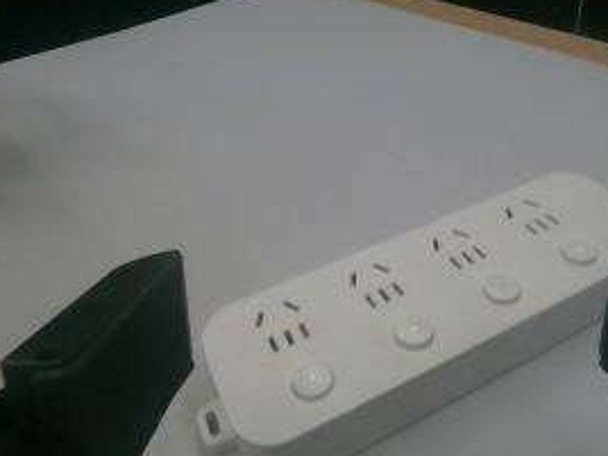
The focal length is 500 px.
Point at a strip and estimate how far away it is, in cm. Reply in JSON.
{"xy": [429, 300], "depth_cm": 19.7}
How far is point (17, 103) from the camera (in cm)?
43.1
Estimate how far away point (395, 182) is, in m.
0.308
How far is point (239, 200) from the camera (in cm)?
30.6
